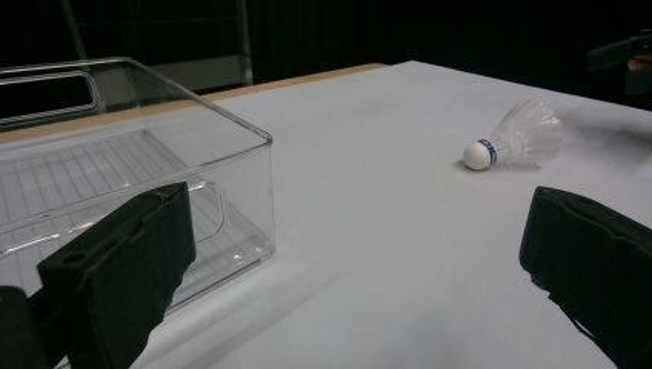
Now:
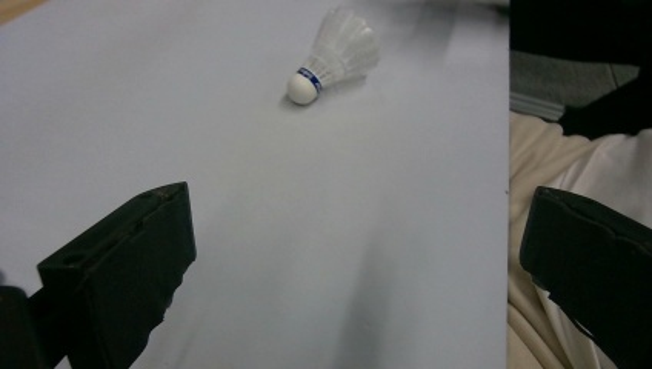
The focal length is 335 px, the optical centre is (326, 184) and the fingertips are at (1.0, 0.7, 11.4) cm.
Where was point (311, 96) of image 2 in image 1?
[483, 164]
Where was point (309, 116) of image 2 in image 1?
[477, 178]
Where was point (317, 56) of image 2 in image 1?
[499, 132]
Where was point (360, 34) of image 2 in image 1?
[545, 122]
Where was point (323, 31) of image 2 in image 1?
[510, 115]
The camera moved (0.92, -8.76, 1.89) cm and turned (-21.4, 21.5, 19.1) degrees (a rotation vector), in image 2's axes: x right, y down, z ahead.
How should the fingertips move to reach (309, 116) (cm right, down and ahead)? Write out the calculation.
In image 1: (477, 178)
Lens distortion: small
Without the rotation = (477, 178) rotated by (21.4, -21.5, -19.1) degrees = (319, 23)
Parallax in y = 23 - 116 = -93 px
Pixels from centre = 23 - 184 = -161 px
Depth = (focal length * move down - pixels from centre * move ahead) / parallax = (335 * (-8.76) - (-161) * 1.89) / (-93) = (-2934.6 - (-304.29)) / (-93) = -2630.31 / (-93) = 28.3 cm
Right of the camera = (x - centre x) * depth / focal length = (309 - 326) * 28.3 / 335 = -1.4 cm
Down from the camera = (y - centre y) * depth / focal length = (116 - 184) * 28.3 / 335 = -5.7 cm
From the fingertips = (right, down, depth) - fingertips = (-1.4, -5.7, 28.3) - (1.0, 0.7, 11.4) = (-2.4, -6.4, 16.9) cm
Between the fingers? no
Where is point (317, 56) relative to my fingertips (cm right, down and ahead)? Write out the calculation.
In image 1: (499, 132)
Lens distortion: small
Without the rotation = (499, 132) rotated by (21.4, -21.5, -19.1) degrees = (327, -35)
Parallax in y = -35 - 56 = -91 px
Pixels from centre = -35 - 184 = -219 px
Depth = (focal length * move down - pixels from centre * move ahead) / parallax = (335 * (-8.76) - (-219) * 1.89) / (-91) = (-2934.6 - (-413.91)) / (-91) = -2520.69 / (-91) = 27.7 cm
Right of the camera = (x - centre x) * depth / focal length = (317 - 326) * 27.7 / 335 = -0.7 cm
Down from the camera = (y - centre y) * depth / focal length = (56 - 184) * 27.7 / 335 = -10.6 cm
From the fingertips = (right, down, depth) - fingertips = (-0.7, -10.6, 27.7) - (1.0, 0.7, 11.4) = (-1.7, -11.3, 16.3) cm
Between the fingers? no
